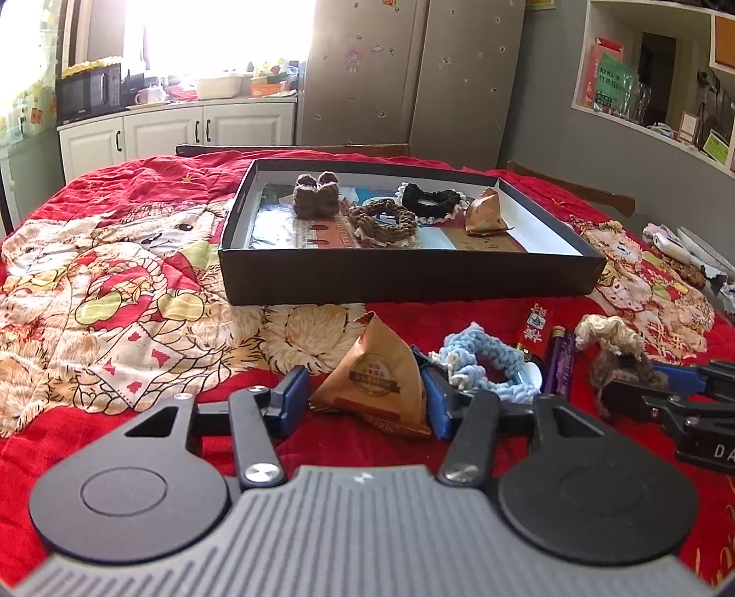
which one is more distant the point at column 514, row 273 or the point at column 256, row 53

The point at column 256, row 53

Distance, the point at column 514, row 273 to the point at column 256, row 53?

204.8 cm

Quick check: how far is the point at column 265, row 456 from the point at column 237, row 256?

14.5 cm

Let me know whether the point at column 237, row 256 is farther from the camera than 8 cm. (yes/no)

Yes

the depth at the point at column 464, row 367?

14.8 cm

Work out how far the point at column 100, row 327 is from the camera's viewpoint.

17.0 cm

